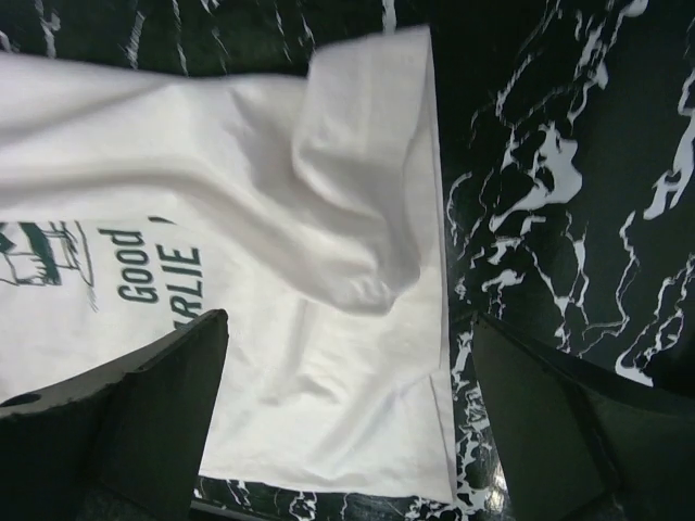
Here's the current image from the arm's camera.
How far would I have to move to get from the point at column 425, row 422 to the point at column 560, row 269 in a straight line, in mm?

144 mm.

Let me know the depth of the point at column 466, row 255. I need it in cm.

24 cm.

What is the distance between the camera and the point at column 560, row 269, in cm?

23 cm.

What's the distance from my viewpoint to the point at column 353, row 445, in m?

0.33 m.

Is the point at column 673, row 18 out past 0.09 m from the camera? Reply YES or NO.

YES.

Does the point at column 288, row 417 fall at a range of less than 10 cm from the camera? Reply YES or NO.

NO.

